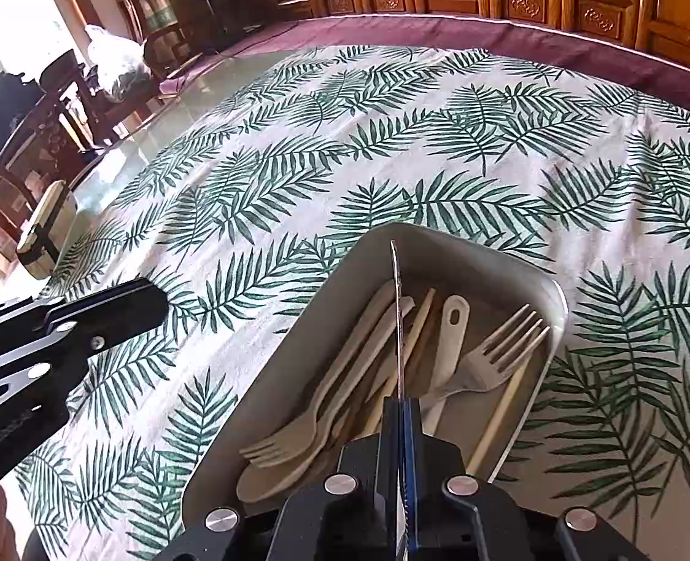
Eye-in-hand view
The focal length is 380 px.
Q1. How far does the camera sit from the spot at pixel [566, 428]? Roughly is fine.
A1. 168 millimetres.

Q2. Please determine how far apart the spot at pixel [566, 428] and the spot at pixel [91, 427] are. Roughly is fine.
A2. 366 millimetres.

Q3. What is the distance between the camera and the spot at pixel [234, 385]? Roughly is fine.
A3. 246 millimetres.

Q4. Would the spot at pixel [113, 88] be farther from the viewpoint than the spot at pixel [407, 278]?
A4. Yes.

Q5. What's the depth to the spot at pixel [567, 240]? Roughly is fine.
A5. 237 millimetres.

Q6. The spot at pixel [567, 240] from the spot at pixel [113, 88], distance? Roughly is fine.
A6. 1836 millimetres.

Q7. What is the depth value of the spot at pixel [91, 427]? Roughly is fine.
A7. 263 millimetres.

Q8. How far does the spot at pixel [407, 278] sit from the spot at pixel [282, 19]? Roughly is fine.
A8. 1644 millimetres.

